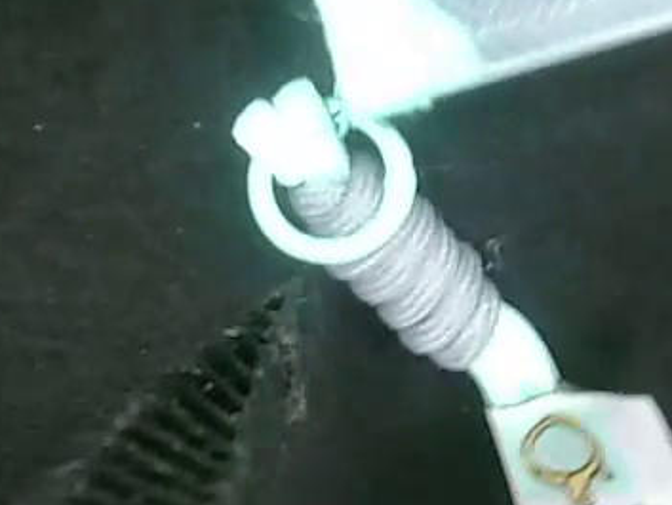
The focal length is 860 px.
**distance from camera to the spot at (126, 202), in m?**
0.131

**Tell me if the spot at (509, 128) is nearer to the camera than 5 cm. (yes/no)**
no

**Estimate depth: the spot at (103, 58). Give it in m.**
0.122

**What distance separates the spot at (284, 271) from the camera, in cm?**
13.6

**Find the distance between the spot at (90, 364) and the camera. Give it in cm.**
14.3

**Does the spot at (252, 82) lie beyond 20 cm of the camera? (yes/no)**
no

